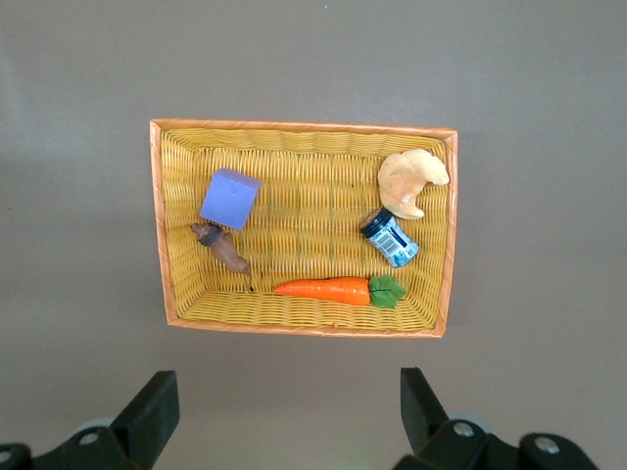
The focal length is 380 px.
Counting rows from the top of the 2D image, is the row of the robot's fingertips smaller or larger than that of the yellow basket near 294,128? Larger.
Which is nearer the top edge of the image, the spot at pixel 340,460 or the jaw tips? The jaw tips.
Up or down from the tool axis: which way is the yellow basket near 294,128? Up.
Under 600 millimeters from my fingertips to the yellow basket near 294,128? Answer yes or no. Yes.
